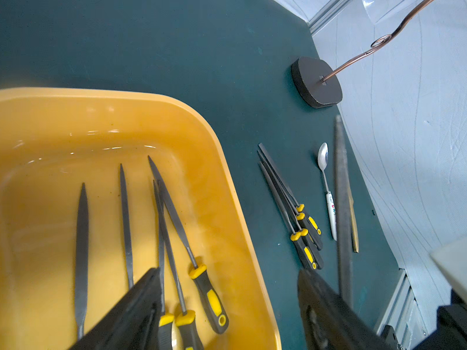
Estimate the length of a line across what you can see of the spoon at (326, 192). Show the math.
True size ≈ 16.7 cm
Edges: (321, 145), (332, 236)
Apparent size = sqrt((332 - 321)^2 + (236 - 145)^2) = 92 px
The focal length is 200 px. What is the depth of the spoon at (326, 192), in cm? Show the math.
Distance = focal length * true size / apparent size = 200 * 16.7 / 92 = 36.3 cm
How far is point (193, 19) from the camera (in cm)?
30.0
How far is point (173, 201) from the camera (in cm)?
19.8
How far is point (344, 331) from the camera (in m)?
0.060
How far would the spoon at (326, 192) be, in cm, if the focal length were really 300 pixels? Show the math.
Distance = focal length * true size / apparent size = 300 * 16.7 / 92 = 54.5 cm
